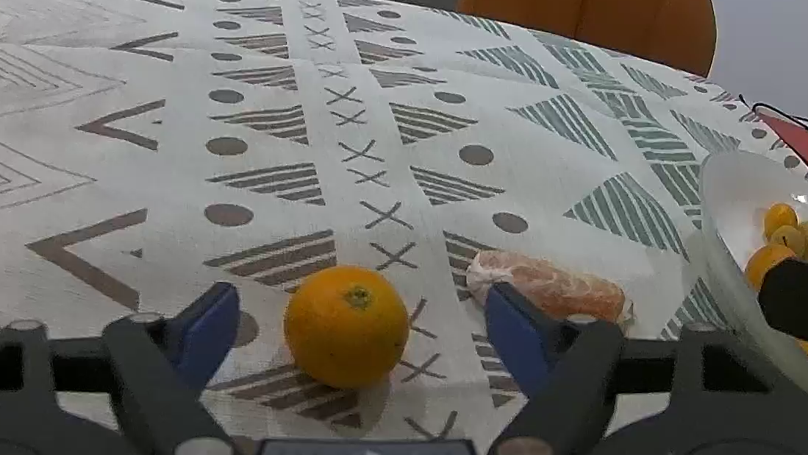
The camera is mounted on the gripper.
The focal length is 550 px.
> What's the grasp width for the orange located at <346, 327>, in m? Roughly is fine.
0.04 m
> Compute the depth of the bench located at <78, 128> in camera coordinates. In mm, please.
234 mm
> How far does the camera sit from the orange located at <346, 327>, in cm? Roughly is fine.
15 cm
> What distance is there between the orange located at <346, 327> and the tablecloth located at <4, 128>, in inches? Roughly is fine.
8 in
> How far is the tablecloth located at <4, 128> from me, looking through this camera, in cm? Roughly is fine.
22 cm
